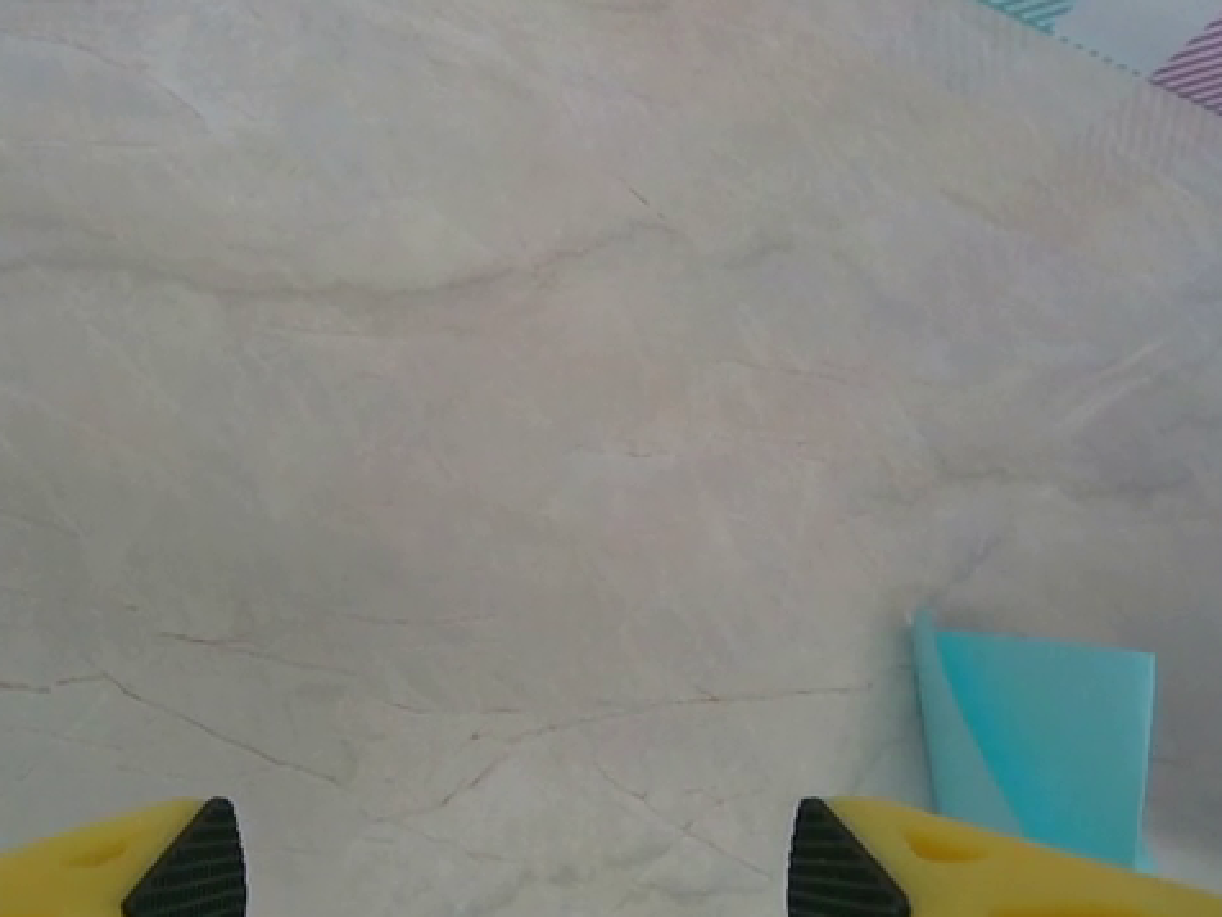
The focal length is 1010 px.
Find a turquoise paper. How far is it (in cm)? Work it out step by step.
Position in the image: (1038, 725)
Edge pixels: (925, 720), (1147, 761)
Apparent size = sqrt((1147 - 925)^2 + (761 - 720)^2) = 226 px
Physical size: about 6.4 cm
Distance from the camera = focal length * physical size / apparent size = 1010 * 6.4 / 226 = 28.6 cm
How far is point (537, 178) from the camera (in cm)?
36.8
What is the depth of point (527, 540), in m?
0.295
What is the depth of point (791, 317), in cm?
38.8
